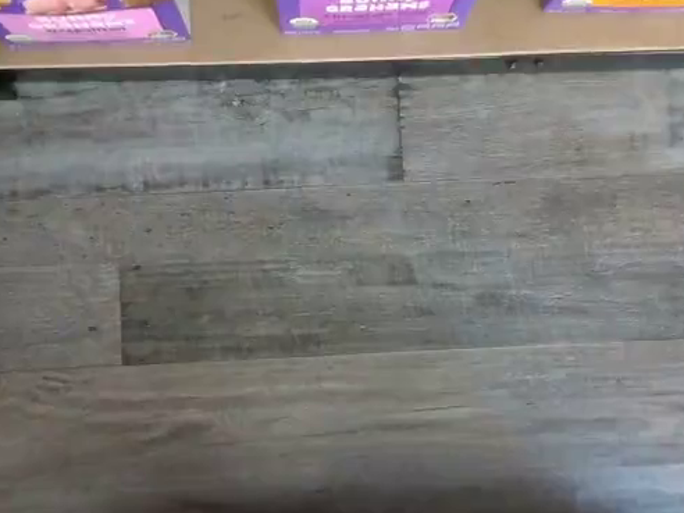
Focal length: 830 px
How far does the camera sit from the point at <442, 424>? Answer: 68.9cm
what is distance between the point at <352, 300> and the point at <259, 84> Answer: 20.0cm
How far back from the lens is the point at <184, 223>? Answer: 69.9cm
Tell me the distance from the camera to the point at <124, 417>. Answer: 68.3cm
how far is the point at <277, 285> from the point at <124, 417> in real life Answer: 16.7cm
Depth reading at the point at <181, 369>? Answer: 68.7cm
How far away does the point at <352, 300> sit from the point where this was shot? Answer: 69.6cm
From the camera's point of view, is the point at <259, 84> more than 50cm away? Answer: yes
